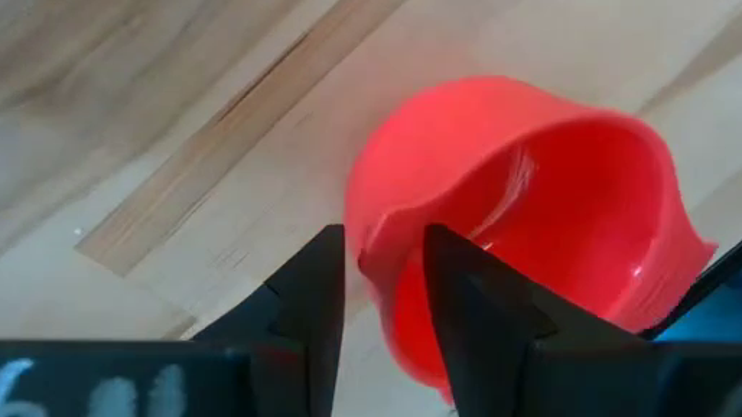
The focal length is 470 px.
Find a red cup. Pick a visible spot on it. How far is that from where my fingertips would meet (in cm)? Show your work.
Where the fingertips would meet: at (390, 247), depth ≈ 11.0 cm
Red cup: at (537, 170), depth ≈ 13.9 cm
Forward = object depth - fingertip depth = 13.9 - 11.0 = 2.9 cm
Right of the fingertips ≈ 4.7 cm
Down from the fingertips ≈ -1.8 cm
Total distance = sqrt(forward^2 + right^2 + down^2) = sqrt(2.9^2 + 4.7^2 + (-1.8)^2) = 5.8 cm
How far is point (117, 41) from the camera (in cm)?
10.5
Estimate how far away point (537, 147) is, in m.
0.135
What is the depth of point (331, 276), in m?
0.078
